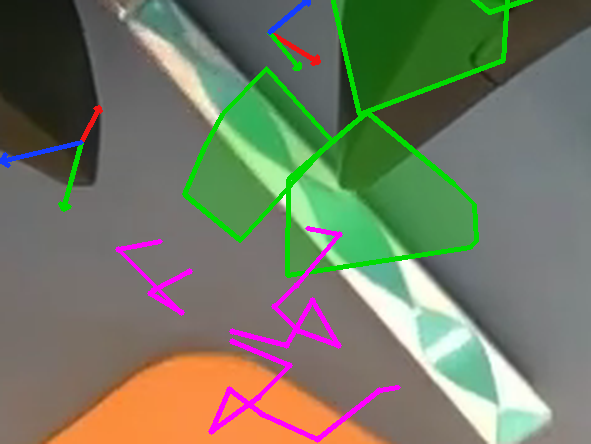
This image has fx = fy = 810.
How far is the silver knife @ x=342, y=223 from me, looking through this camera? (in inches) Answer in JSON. {"estimate_in": 5.3}
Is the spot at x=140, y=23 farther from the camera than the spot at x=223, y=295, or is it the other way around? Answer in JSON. {"estimate": "spot at x=223, y=295"}
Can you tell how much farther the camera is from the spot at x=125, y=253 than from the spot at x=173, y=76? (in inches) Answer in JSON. {"estimate_in": 0.9}
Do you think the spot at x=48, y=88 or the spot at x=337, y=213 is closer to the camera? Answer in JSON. {"estimate": "spot at x=48, y=88"}
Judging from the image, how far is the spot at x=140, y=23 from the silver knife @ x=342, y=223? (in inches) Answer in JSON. {"estimate_in": 1.8}
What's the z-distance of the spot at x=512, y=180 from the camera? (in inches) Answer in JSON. {"estimate_in": 5.4}
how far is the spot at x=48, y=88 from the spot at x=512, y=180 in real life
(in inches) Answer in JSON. {"estimate_in": 3.1}
